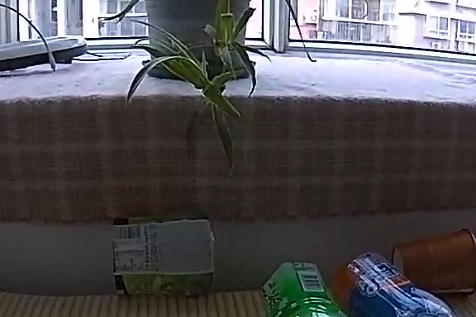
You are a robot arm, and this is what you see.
The carton at [164, 257] never gets reached by a sideways scan starting at the image centre if the scan goes which way, left or right?
right

Moving the carton at [164, 257] the least distance sideways to touch a side border, which border, right or left, would it touch?
left

